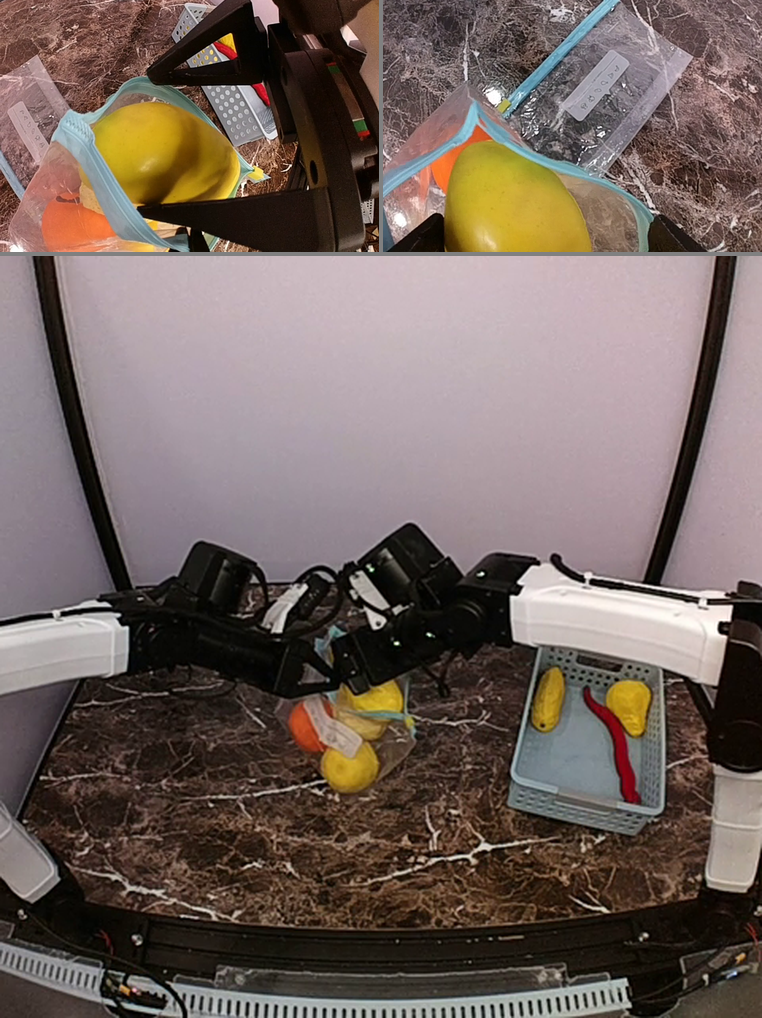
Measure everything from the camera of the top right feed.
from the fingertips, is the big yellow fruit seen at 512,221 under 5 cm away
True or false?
True.

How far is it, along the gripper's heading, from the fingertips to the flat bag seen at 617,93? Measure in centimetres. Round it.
19

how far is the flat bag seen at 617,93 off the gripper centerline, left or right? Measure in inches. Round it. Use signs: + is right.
3

